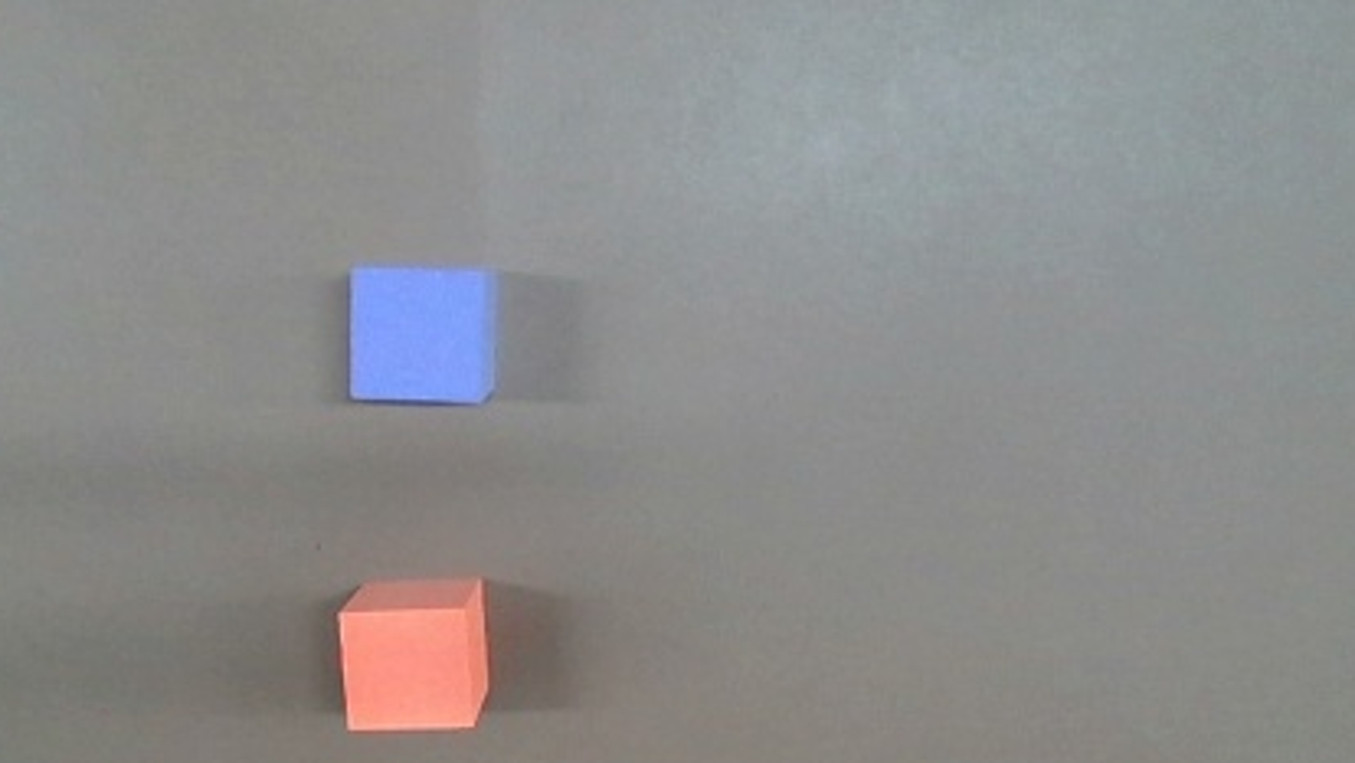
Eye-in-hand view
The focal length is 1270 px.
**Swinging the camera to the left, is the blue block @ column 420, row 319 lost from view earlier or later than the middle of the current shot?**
later

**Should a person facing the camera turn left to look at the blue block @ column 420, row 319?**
no

